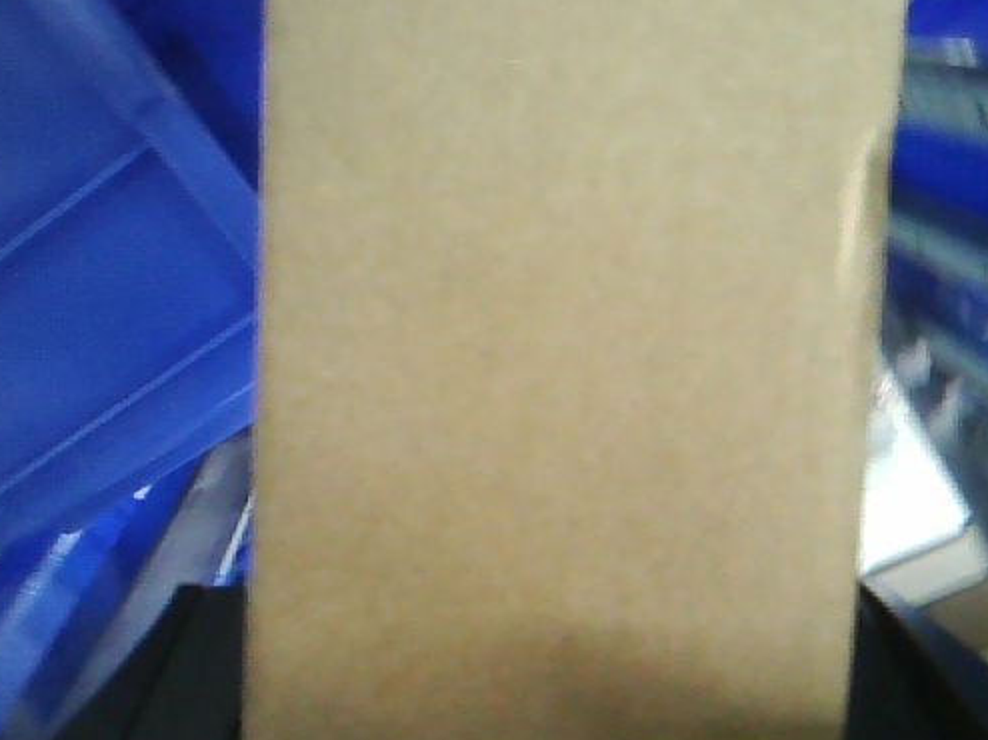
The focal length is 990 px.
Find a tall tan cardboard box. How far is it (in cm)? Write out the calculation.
Location: (575, 179)
Endpoints: (265, 399), (862, 419)
Span in pixels = √((862 - 265)² + (419 - 399)²) = 597 px
Physical span ≈ 4.9 cm
Distance = focal length · physical span / span in pixels = 990 · 4.9 / 597 = 8.1 cm
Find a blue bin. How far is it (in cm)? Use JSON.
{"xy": [67, 249], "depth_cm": 39.2}
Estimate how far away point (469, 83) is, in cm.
7.8
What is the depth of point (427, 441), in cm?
8.2
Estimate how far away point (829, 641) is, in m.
0.082
